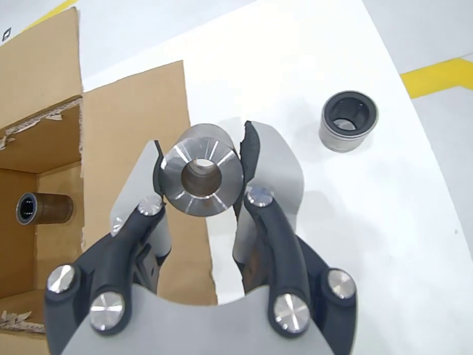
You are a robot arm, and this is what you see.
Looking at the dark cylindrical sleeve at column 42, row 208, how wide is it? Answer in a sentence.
It measures about 4.9 cm.
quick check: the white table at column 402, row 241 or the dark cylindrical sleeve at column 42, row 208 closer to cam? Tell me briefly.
The white table, by the look of it.
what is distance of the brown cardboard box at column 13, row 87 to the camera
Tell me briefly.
30.7 cm or so.
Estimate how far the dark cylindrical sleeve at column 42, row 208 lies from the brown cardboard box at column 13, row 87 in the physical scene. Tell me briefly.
Somewhere around 18.9 cm.
